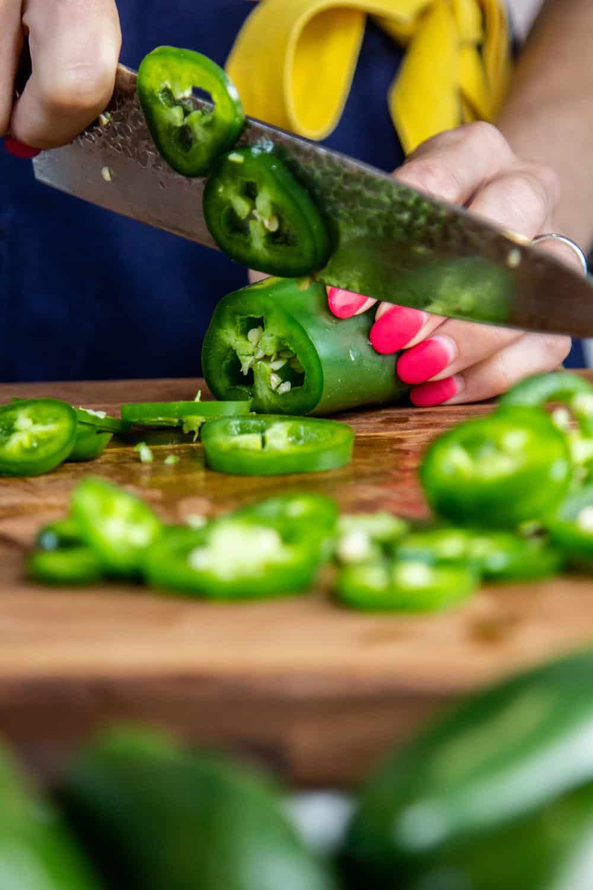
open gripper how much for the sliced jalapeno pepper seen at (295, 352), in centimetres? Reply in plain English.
Width-wise, the sliced jalapeno pepper seen at (295, 352) comes in at 3.4 cm.
